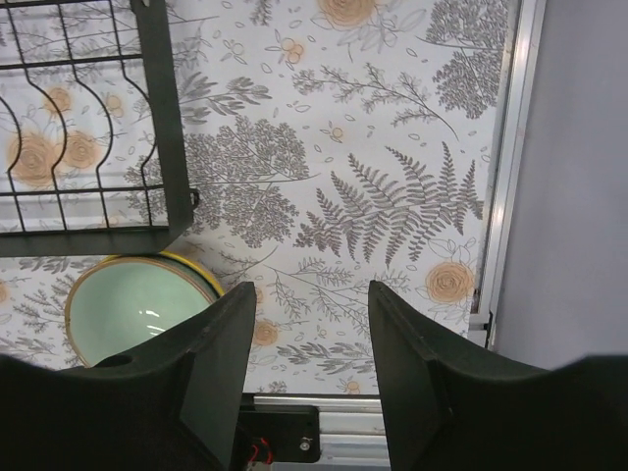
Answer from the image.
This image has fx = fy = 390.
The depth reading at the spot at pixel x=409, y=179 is 30.5 cm.
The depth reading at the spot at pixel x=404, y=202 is 31.2 cm.
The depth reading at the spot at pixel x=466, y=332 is 35.0 cm.
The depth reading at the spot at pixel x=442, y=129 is 29.1 cm.
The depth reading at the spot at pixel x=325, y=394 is 38.5 cm.
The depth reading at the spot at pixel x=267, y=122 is 29.6 cm.
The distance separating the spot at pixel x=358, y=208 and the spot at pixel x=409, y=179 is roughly 4.6 cm.
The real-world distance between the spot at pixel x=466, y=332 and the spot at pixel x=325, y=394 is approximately 15.0 cm.
